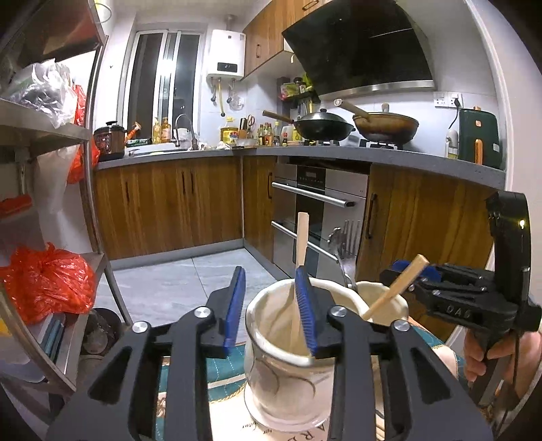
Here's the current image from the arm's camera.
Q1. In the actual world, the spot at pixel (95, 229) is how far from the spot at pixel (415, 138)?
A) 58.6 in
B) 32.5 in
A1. A

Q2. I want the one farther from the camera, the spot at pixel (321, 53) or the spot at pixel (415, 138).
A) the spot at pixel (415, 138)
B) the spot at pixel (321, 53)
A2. B

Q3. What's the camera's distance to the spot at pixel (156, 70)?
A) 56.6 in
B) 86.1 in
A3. A

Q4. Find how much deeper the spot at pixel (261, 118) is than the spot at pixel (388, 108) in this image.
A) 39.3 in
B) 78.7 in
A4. A

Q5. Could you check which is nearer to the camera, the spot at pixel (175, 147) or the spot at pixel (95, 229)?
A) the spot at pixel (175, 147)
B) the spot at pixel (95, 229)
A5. B

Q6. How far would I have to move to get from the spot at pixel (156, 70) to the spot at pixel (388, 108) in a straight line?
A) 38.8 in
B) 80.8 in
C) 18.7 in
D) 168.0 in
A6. B

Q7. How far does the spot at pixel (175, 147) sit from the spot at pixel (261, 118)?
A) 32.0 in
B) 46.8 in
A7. A

